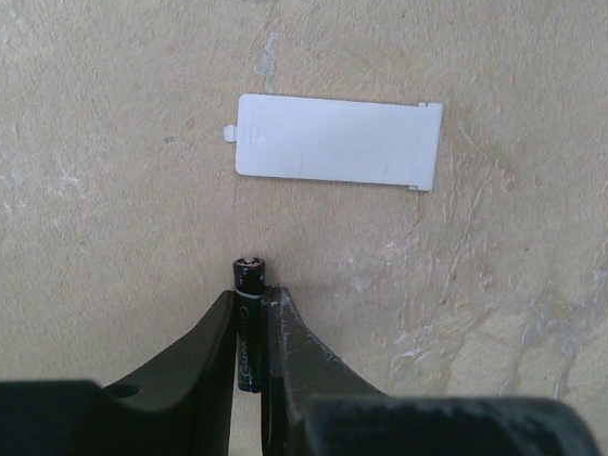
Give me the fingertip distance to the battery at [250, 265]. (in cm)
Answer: That's about 1.2 centimetres.
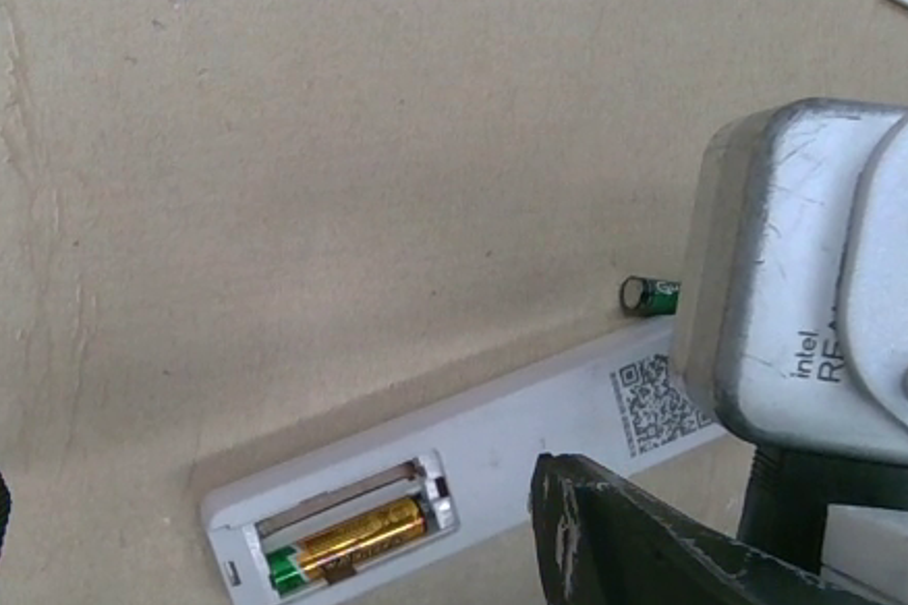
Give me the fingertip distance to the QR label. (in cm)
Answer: That's about 13.9 centimetres.
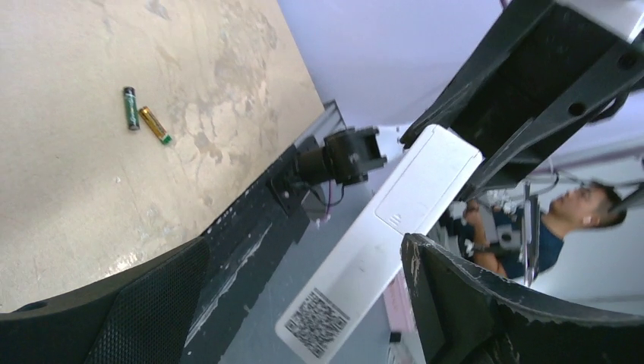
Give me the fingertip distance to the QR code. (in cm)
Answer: That's about 5.8 centimetres.
